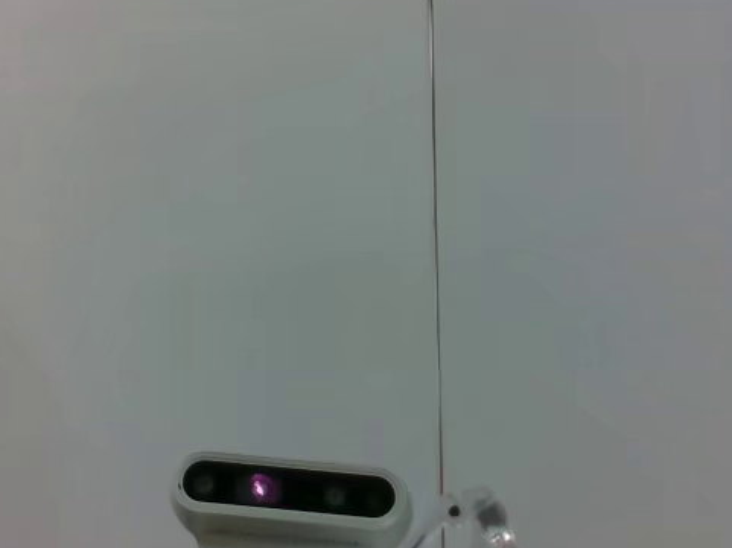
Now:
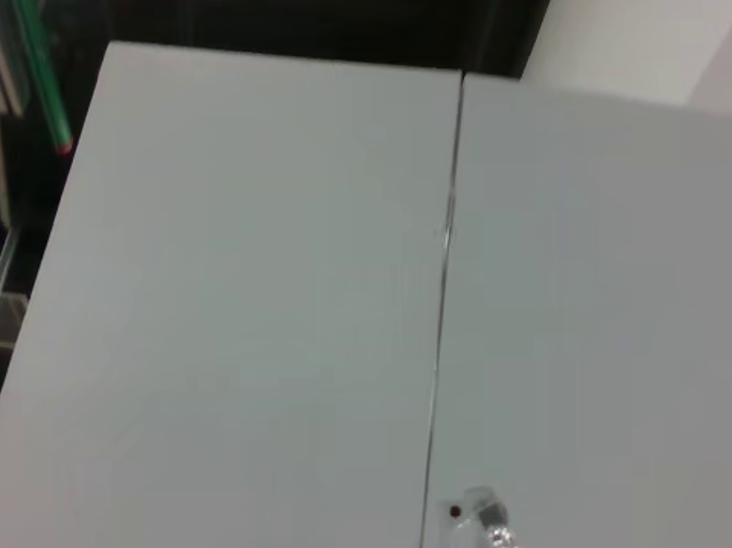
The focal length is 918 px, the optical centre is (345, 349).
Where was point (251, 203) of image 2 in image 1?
out of view
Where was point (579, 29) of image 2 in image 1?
out of view
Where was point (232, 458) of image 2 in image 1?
[227, 151]
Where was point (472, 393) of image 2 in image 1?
[472, 39]
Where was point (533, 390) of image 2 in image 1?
[538, 24]
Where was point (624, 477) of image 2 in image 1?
[642, 105]
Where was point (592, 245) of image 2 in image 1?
out of view
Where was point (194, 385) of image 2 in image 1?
[172, 78]
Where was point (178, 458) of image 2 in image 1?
[172, 159]
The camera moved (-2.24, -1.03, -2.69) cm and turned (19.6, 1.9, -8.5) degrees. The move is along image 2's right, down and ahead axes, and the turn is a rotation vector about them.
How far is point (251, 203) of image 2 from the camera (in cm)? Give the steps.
Match in image 1: out of view, so can't triangulate
Depth: about 101.9 cm
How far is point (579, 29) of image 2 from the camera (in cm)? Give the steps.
Match in image 1: out of view, so can't triangulate
Depth: about 311.9 cm
